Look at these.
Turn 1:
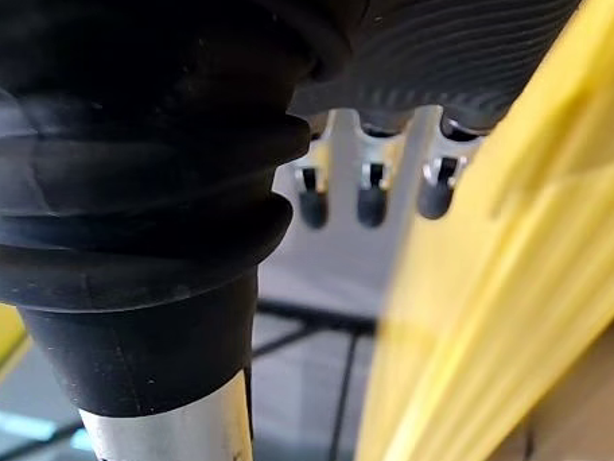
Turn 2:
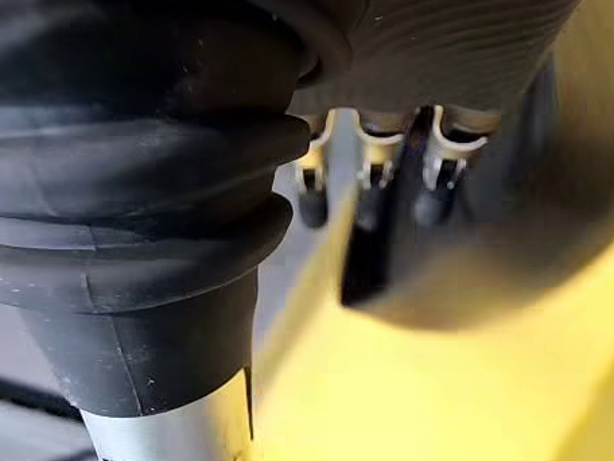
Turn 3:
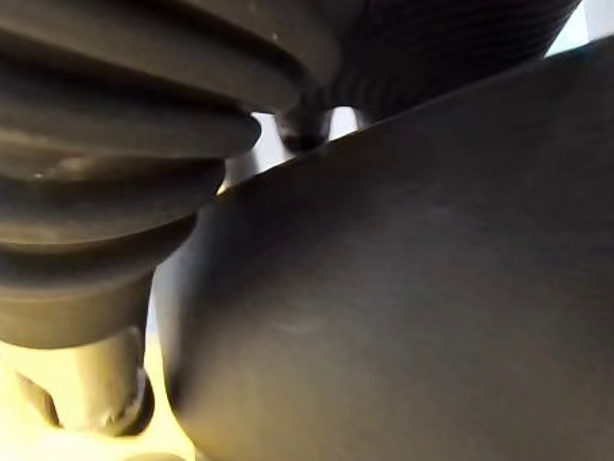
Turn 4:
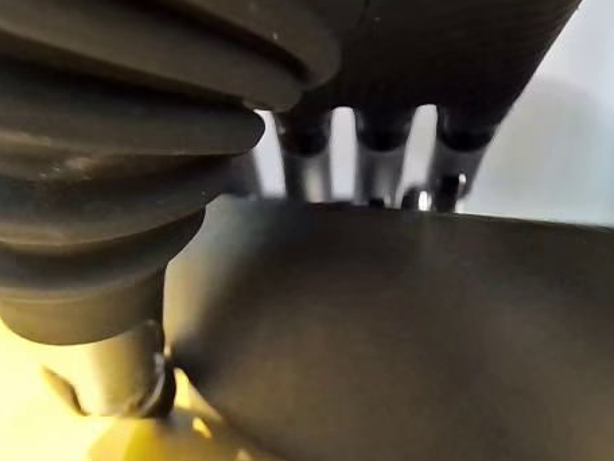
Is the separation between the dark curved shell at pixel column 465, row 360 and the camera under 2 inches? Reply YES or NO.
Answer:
NO.
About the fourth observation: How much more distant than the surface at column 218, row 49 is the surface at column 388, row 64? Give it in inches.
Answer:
1.0
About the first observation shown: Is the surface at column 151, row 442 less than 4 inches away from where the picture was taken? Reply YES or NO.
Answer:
YES.
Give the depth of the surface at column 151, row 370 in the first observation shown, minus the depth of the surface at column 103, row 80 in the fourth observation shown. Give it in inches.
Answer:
0.8
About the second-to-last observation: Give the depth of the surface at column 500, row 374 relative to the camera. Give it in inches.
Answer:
2.7
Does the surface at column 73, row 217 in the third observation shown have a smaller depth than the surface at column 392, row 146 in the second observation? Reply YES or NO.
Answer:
YES.
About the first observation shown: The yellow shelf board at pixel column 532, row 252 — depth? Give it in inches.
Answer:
6.8
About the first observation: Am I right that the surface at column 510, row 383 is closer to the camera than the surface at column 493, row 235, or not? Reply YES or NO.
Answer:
NO.
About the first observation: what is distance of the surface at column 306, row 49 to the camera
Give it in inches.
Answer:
2.7
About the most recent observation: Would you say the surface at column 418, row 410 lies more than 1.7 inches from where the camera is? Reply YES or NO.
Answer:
YES.
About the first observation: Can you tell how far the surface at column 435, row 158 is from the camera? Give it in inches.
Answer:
6.0
